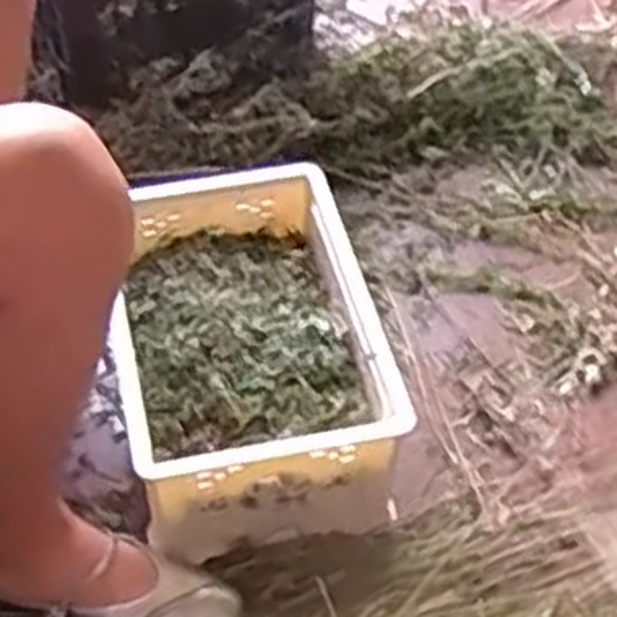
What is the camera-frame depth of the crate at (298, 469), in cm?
109.5
